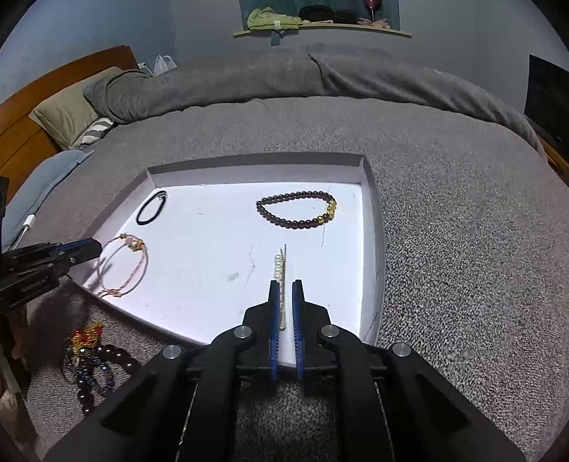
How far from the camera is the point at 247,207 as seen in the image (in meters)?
0.227

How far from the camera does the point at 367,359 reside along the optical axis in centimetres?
6.2

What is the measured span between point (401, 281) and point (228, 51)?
2392 millimetres

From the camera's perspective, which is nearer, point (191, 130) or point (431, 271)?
point (431, 271)

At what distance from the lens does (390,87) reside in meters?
0.464

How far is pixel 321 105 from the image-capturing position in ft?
1.514

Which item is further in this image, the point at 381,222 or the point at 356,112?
the point at 356,112

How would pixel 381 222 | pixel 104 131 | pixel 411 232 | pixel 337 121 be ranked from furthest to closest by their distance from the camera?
pixel 104 131 > pixel 337 121 > pixel 411 232 > pixel 381 222

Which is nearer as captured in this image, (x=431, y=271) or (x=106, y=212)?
(x=431, y=271)

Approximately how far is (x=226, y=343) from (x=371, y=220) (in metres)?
0.136

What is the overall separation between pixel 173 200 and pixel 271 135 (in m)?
0.197

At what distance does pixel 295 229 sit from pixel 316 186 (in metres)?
0.064

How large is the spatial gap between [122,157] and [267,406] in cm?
60.3

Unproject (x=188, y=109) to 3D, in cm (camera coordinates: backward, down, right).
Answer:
(-60.9, -39.2, -31.1)

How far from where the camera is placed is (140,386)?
4.6 centimetres

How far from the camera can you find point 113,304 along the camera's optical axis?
15.8 centimetres

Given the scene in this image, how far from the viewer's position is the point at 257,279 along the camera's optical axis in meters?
0.163

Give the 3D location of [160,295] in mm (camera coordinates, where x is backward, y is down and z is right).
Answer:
(-163, 54, -103)

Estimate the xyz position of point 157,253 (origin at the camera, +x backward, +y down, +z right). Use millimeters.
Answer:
(-199, 22, -126)

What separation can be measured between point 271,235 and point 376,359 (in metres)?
0.141

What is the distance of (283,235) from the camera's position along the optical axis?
191mm

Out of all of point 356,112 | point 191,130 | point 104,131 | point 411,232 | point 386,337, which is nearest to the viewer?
point 386,337

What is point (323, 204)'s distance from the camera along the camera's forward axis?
20.9 centimetres
